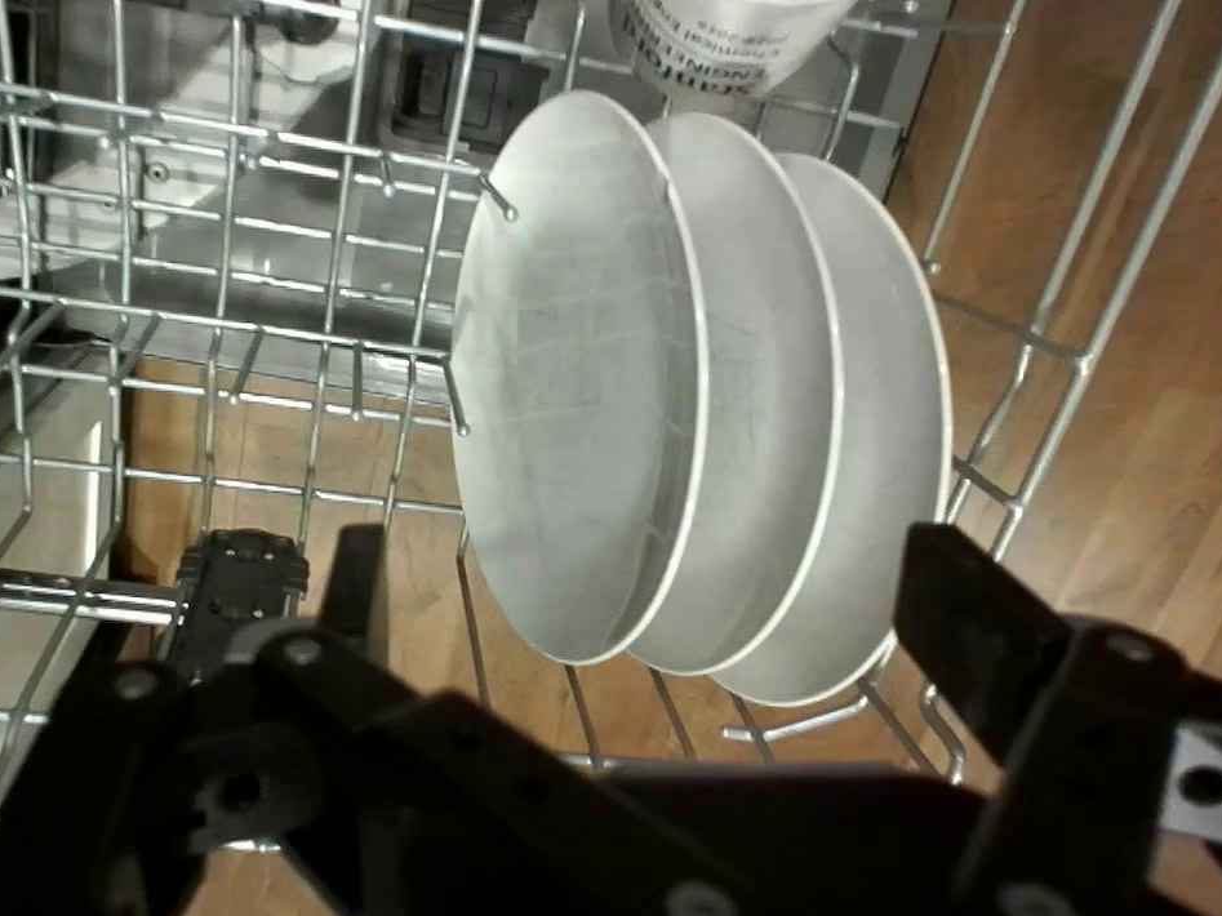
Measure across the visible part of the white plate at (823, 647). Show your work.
Physical span ≈ 15.8 cm
Opposite edges: (815, 699), (879, 203)
Apparent span = sqrt((879 - 815)^2 + (699 - 203)^2) = 500 px
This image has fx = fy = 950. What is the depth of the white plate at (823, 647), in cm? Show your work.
Depth = focal length * physical span / apparent span = 950 * 15.8 / 500 = 30.0 cm
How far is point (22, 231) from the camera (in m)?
0.405
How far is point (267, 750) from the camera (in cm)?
11.2
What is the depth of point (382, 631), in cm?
13.6
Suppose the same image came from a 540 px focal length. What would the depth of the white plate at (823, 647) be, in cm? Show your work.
Depth = focal length * physical span / apparent span = 540 * 15.8 / 500 = 17.1 cm
